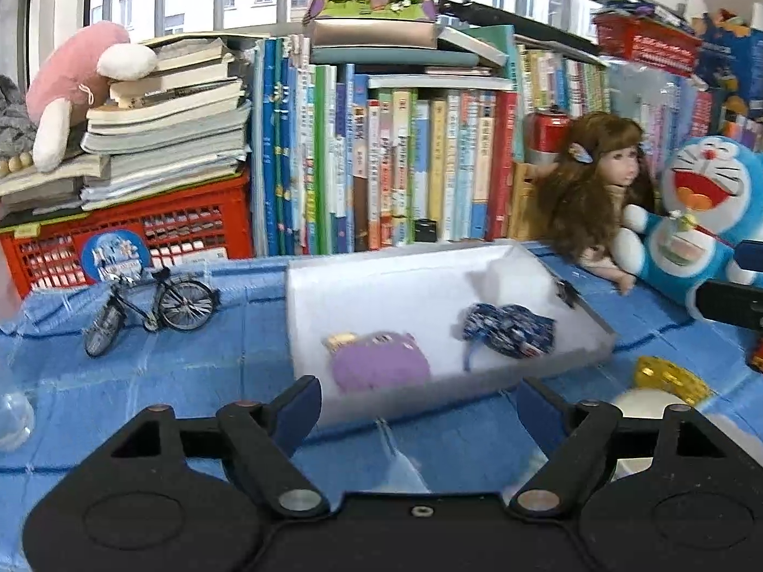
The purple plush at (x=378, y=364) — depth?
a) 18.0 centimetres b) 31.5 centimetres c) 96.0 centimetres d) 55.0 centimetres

b)

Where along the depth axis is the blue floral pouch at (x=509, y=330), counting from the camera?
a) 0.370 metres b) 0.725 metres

a)

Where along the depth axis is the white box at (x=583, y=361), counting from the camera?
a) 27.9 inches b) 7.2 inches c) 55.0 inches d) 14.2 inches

d)

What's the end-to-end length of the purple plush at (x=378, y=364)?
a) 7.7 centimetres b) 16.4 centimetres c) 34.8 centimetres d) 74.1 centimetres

a)

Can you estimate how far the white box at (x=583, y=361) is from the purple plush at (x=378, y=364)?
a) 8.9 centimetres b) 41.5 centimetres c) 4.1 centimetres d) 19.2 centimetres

d)

